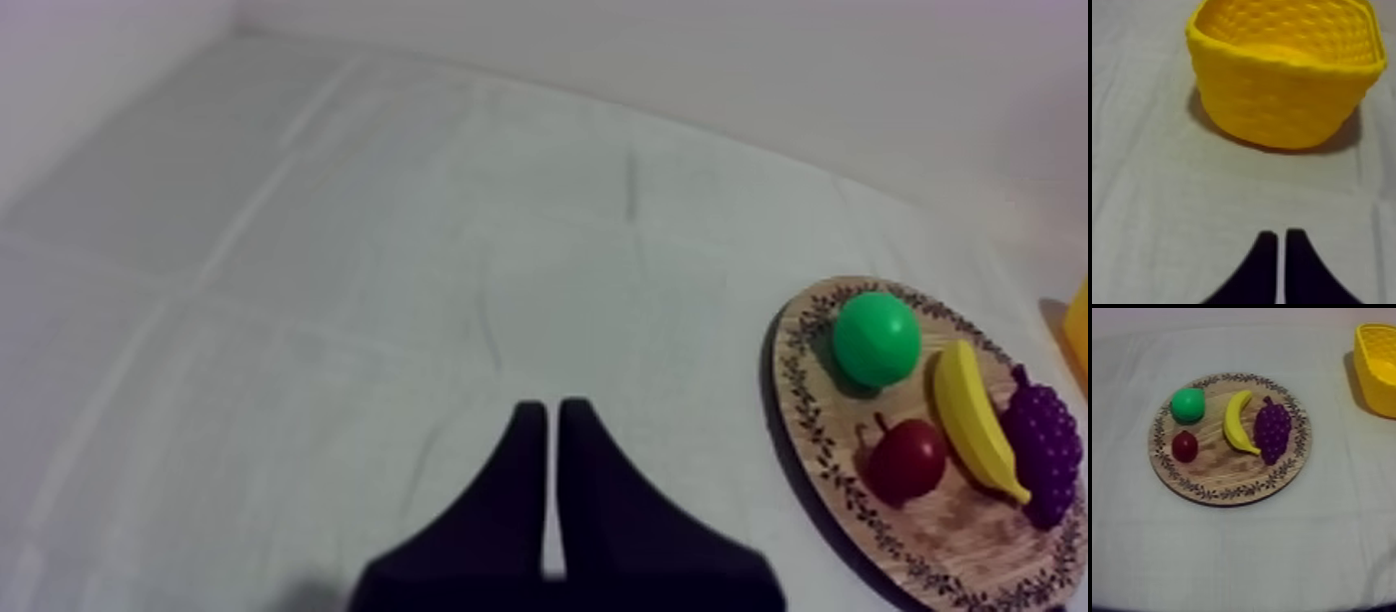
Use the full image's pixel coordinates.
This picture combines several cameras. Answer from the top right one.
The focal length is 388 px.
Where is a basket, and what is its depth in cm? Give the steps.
Pixel: (1289, 104)
Edges: (1192, 67), (1386, 67)
Apparent size = 1386 - 1192 = 194 px
Physical size ≈ 16.9 cm
Depth = focal length × physical size / apparent size = 388 × 16.9 / 194 = 33.8 cm
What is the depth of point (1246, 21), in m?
0.464
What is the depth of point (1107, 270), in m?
0.257
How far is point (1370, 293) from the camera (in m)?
0.292
